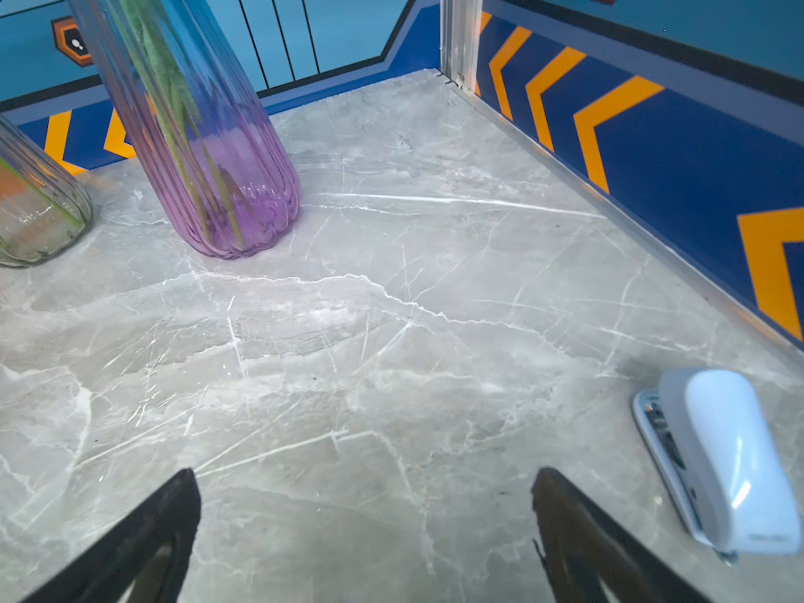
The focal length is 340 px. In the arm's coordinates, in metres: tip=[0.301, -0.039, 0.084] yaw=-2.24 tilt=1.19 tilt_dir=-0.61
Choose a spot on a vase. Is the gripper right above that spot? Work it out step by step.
Vase: at (211, 154)
Where the gripper would land: (395, 534)
Offset right in the image ≈ -0.111 m
Offset up in the image ≈ 0.199 m
Image right, in the arm's axes = (cos(yaw), sin(yaw)) = (cos(-2.24), sin(-2.24)) = (-0.620, -0.784)
Image up, in the arm's axes = (-sin(yaw), cos(yaw)) = (0.784, -0.620)
Move = offset right × image right + offset up × image up = -0.111 × (-0.620, -0.784) + 0.199 × (0.784, -0.620) = (0.225, -0.036) m
Goal = tip + move = (0.301, -0.039) + (0.225, -0.036) = (0.526, -0.075) m
Distance to move = √(0.225² + (-0.036)²) = 0.228 m
Lined up (within 0.02 m)? 0.228 ≥ 0.02, so no
